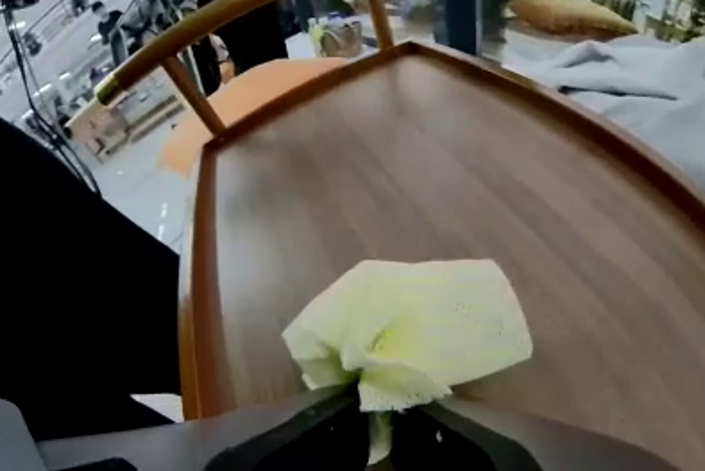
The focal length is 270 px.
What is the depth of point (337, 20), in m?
1.03
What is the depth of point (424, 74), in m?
0.25
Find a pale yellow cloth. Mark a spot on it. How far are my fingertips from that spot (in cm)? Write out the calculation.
Where the fingertips would meet: at (365, 383), depth ≈ 10.7 cm
Pale yellow cloth: at (414, 332), depth ≈ 9.9 cm
Forward = object depth − fingertip depth = 9.9 − 10.7 = -0.8 cm
Right of the fingertips ≈ 1.9 cm
Down from the fingertips ≈ -2.4 cm
Straight-line distance = √(forward² + right² + down²) = √((-0.8)² + 1.9² + (-2.4)²) = 3.2 cm
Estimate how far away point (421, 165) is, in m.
0.18
